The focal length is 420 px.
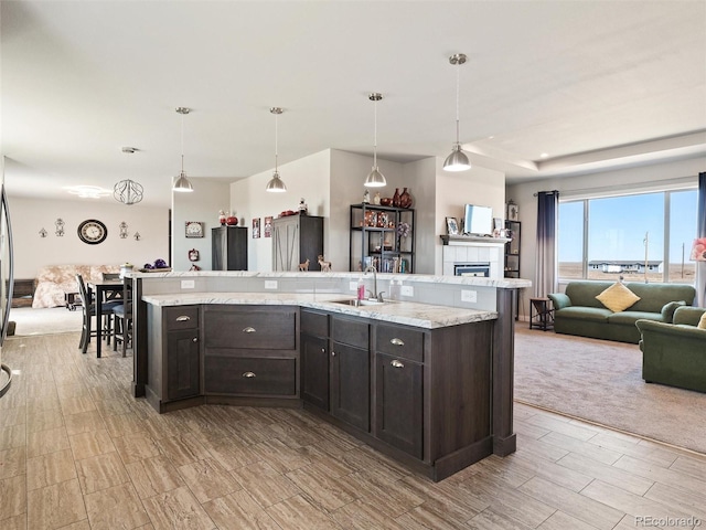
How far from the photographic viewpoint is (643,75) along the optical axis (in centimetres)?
361

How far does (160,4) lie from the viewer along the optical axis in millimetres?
2521

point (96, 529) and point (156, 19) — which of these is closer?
point (96, 529)

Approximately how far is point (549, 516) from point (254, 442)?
1846 millimetres

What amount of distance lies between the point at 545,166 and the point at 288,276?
5412 millimetres

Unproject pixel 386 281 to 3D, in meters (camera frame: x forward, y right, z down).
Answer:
(3.64, 0.29, 0.14)

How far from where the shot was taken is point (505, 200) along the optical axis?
28.1 ft

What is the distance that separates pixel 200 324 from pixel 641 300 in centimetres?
649

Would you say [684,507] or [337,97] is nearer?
[684,507]

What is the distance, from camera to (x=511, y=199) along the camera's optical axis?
8.60 m

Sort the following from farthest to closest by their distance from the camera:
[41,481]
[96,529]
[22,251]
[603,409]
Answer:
[22,251] → [603,409] → [41,481] → [96,529]

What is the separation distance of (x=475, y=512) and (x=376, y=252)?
433 cm

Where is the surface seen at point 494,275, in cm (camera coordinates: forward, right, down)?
(747, 250, 18)

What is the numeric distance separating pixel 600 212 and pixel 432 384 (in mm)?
6727

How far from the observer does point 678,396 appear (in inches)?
151

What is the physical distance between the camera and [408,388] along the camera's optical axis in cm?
257

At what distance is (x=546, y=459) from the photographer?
270cm

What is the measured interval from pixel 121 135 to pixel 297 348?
3.65 meters

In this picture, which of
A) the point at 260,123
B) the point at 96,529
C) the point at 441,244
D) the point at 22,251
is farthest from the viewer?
the point at 22,251

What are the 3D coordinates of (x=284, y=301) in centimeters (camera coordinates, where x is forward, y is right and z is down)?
(345, -56, 30)

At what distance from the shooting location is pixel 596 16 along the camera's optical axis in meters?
2.64

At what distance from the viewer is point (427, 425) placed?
8.05 ft

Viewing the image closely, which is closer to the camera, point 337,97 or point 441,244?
point 337,97
